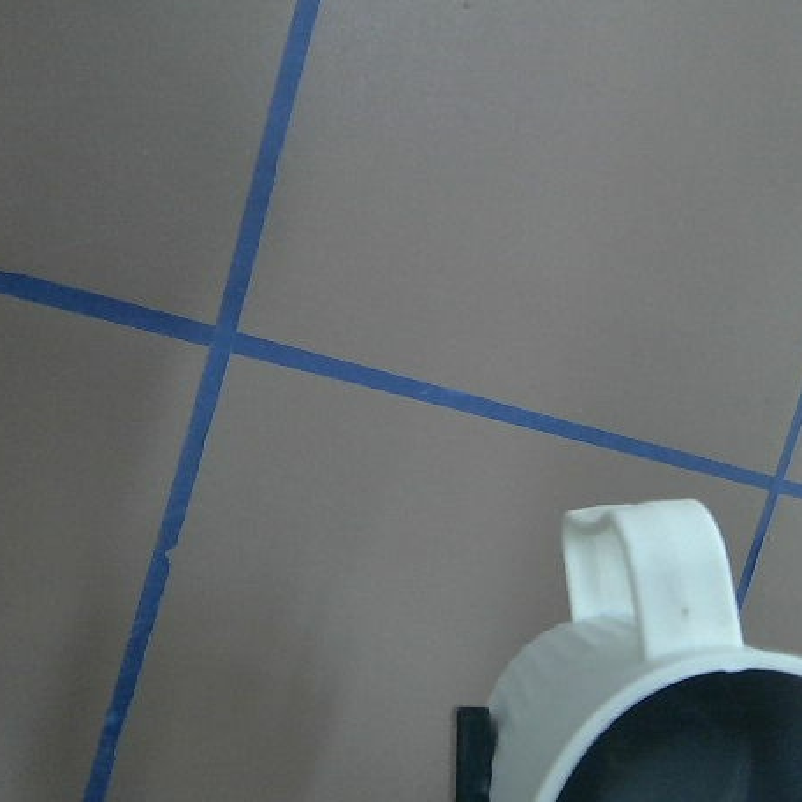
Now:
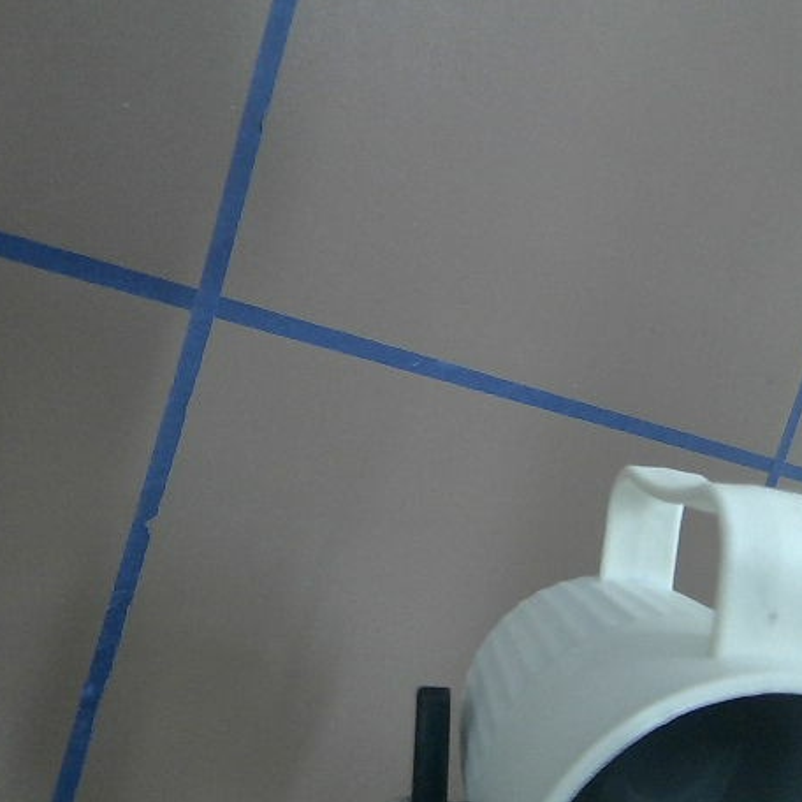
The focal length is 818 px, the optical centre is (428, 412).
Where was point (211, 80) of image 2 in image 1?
[227, 125]
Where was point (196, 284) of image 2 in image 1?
[213, 321]
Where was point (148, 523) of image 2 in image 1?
[168, 553]
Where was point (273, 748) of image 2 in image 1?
[290, 771]
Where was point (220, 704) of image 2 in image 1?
[238, 728]
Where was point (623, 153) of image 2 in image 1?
[622, 185]
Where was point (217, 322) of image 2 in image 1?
[233, 357]
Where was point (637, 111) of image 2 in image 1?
[635, 145]
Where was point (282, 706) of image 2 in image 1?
[298, 729]
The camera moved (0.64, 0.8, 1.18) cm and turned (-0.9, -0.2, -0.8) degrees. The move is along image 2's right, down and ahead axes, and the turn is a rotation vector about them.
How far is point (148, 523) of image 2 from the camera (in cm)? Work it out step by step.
Same point in image 1: (168, 553)
Lens distortion: small
Corrected for the turn = (168, 553) rotated by (0.9, 0.2, 0.8) degrees = (170, 536)
Shift in x = 170 − 148 = 22 px
Pixels from centre = 170 − 428 = -258 px
Depth = (focal length × move right − pixels from centre × move ahead) / shift = (818 × 0.64 − (-258) × 1.18) / 22 = (523.52 − (-304.44)) / 22 = 827.96 / 22 = 37.6 cm
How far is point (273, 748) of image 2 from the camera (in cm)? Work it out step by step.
Same point in image 1: (290, 771)
Lens distortion: small
Corrected for the turn = (290, 771) rotated by (0.9, 0.2, 0.8) degrees = (289, 754)
Shift in x = 289 − 273 = 16 px
Pixels from centre = 289 − 428 = -139 px
Depth = (focal length × move right − pixels from centre × move ahead) / shift = (818 × 0.64 − (-139) × 1.18) / 16 = (523.52 − (-164.02)) / 16 = 687.54 / 16 = 43.0 cm
